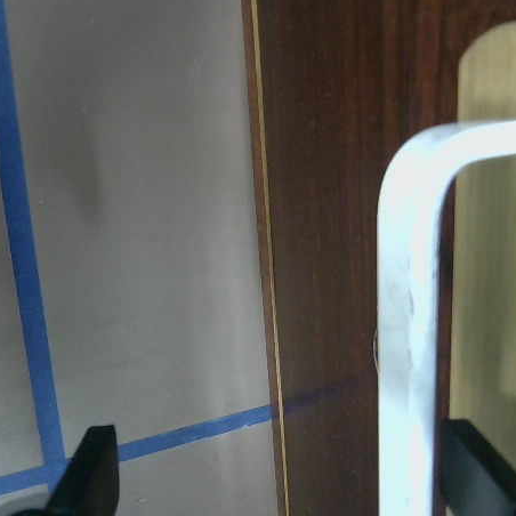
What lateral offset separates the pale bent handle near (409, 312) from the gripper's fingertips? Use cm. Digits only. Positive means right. 2.7
